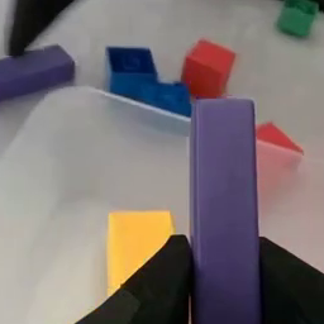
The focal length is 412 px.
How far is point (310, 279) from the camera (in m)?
0.078
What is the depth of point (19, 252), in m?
0.203
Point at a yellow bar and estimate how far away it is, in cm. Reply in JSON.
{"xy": [138, 244], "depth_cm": 17.8}
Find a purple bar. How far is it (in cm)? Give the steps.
Location: (223, 195)
Edge pixels: (191, 255), (259, 253)
Apparent size = sqrt((259 - 191)^2 + (255 - 253)^2) = 68 px
True size: about 1.4 cm
Distance from the camera = focal length * true size / apparent size = 412 * 1.4 / 68 = 8.5 cm
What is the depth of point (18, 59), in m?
0.275
